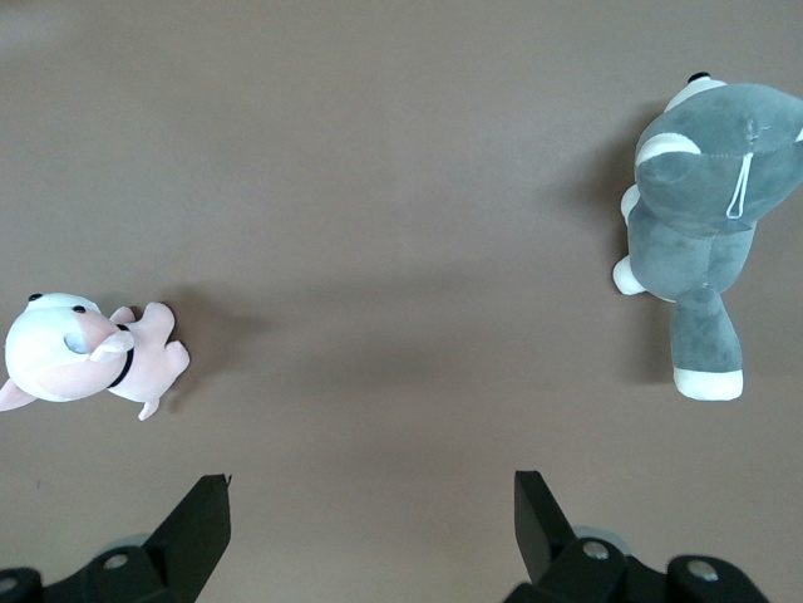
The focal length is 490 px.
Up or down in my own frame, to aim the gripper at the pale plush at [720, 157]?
Go up.

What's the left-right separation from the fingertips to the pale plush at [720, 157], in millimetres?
235 mm to the right or so.

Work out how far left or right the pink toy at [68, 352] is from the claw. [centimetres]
That's 31 cm to the left.

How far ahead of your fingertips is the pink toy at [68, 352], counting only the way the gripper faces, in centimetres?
About 31 cm, forward only.

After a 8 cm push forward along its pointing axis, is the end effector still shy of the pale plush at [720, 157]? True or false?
True

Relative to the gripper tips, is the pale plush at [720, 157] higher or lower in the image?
In the image, the pale plush at [720, 157] appears higher than the gripper tips.

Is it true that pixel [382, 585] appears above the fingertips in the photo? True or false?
False.

